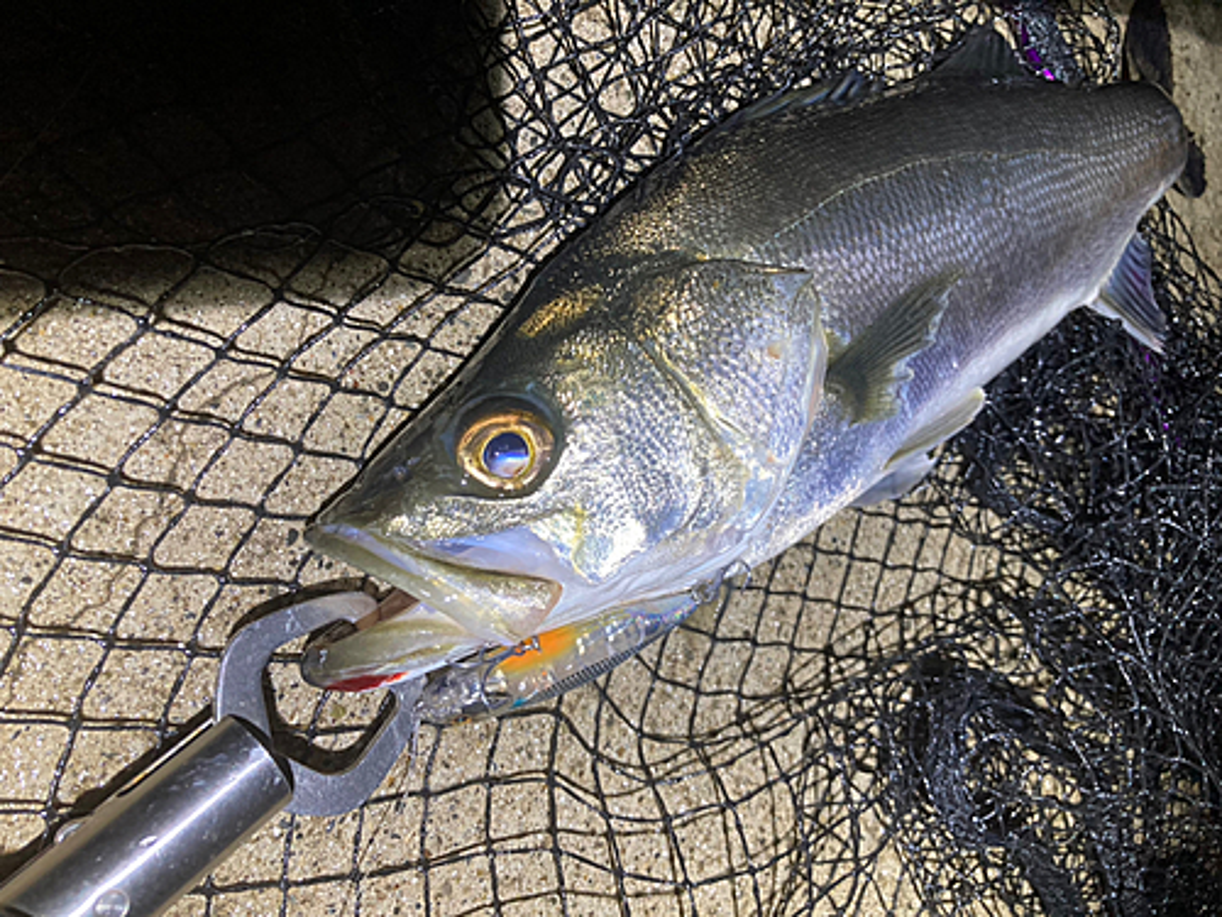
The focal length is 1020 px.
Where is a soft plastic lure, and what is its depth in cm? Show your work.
Location: (551, 661)
Edges: (419, 712), (722, 590)
Span in pixels = √((722 - 419)² + (712 - 590)²) = 327 px
Physical span ≈ 10.0 cm
Distance from the camera = focal length × physical span / span in pixels = 1020 × 10.0 / 327 = 31.2 cm
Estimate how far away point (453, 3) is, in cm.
34.6
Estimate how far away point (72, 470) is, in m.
0.308
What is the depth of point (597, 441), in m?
0.255
